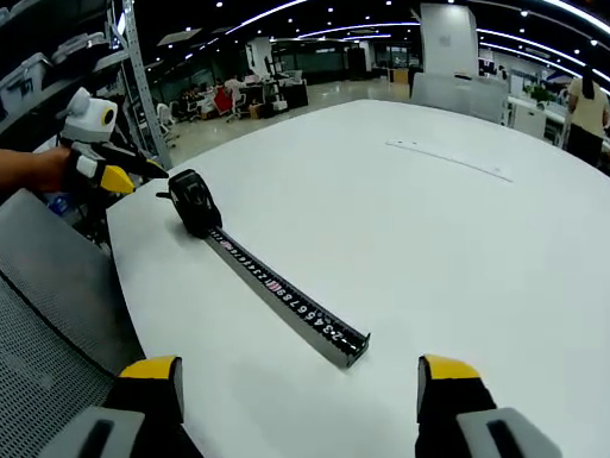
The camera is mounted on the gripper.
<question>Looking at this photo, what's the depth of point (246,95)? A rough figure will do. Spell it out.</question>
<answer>four thousand one hundred sixteen millimetres</answer>
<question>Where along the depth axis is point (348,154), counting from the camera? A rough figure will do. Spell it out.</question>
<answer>four hundred ninety-seven millimetres</answer>
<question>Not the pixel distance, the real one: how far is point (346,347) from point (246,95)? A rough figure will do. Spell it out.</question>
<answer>four thousand eight hundred thirty-six millimetres</answer>
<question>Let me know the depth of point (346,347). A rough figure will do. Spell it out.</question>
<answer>one hundred sixty-eight millimetres</answer>
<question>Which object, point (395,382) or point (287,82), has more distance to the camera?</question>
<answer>point (287,82)</answer>
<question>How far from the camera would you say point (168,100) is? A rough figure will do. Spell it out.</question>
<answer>four thousand seven hundred ninety millimetres</answer>
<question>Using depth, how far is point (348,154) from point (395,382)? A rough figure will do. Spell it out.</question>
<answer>four hundred thirty-seven millimetres</answer>
